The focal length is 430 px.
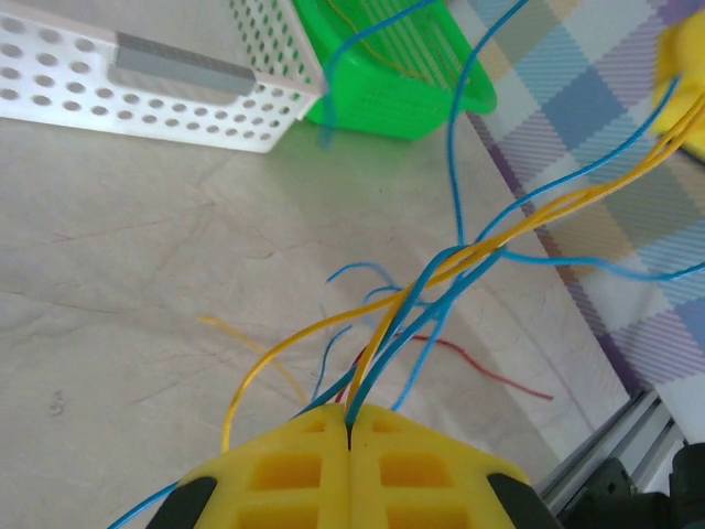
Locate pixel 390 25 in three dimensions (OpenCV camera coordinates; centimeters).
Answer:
(5.9, -32.2, 57.6)

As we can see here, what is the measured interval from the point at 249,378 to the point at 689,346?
60.1 centimetres

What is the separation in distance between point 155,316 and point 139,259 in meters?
0.038

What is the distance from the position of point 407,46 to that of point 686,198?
1.359ft

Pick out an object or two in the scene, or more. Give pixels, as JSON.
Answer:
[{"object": "cables", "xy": [447, 274]}]

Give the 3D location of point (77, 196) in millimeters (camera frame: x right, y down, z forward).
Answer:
(-159, -41, 254)

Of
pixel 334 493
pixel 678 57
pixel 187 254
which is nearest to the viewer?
pixel 334 493

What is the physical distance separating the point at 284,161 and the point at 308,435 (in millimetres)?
327

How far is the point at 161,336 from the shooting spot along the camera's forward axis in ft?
0.799

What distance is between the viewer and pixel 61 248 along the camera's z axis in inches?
9.23

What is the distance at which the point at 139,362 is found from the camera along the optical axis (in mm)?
230

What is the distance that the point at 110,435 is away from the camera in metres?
0.207

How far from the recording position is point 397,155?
494 millimetres

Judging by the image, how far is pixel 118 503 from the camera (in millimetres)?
196

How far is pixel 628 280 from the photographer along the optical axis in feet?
2.004

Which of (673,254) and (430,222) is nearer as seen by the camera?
(430,222)

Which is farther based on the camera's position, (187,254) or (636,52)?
(636,52)

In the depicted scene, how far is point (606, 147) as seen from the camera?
0.619 meters
